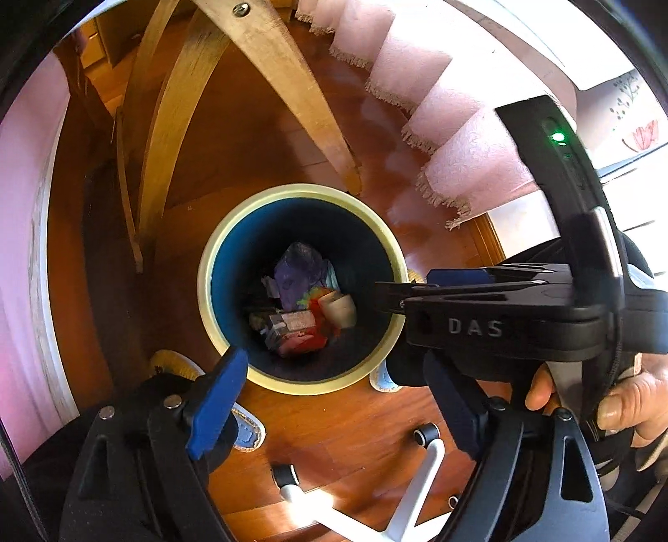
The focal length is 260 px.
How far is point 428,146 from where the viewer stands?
0.56m

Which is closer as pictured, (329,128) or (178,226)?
(329,128)

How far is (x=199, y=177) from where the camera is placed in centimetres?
50.6

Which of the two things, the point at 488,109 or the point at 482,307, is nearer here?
the point at 482,307

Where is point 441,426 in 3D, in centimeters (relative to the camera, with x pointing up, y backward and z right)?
(-37.9, -55.3, 28.5)

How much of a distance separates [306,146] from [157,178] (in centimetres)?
45.2

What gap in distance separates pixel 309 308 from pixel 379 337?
0.17 m

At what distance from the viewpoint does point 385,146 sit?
0.66m

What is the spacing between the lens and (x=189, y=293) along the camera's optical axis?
0.46m

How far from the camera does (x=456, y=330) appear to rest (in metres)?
0.09

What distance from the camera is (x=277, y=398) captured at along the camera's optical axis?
473mm

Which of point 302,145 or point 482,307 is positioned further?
point 302,145

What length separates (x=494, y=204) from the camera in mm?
440

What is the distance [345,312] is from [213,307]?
0.23 metres

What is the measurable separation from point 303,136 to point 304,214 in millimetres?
377

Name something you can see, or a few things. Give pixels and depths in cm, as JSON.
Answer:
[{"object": "red wrapper", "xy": [302, 340], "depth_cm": 41.6}]

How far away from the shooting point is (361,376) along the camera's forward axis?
0.27 metres

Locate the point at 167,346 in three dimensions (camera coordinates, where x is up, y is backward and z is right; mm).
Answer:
(-131, -432, -335)
